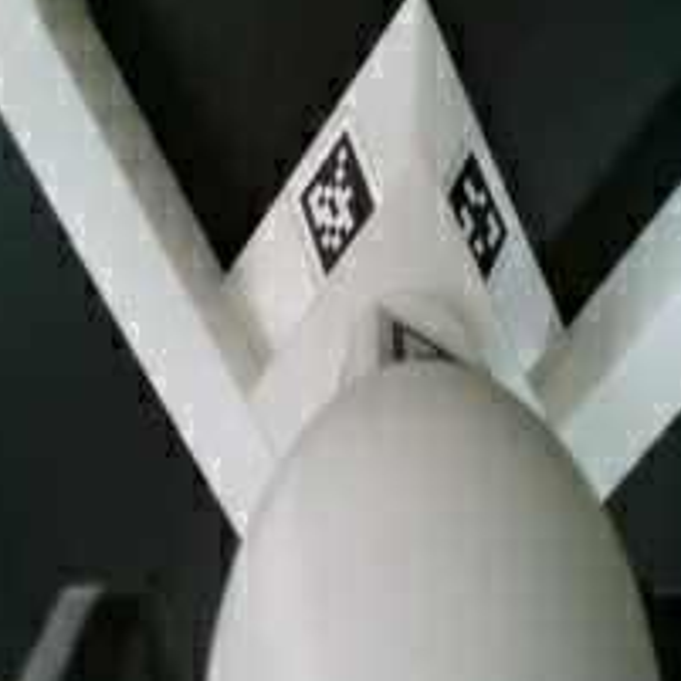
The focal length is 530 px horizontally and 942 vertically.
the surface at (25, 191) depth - 7.8 inches
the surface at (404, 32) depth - 6.7 inches
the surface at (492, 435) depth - 2.7 inches
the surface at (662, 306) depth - 6.4 inches
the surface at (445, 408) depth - 2.8 inches
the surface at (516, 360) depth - 5.2 inches
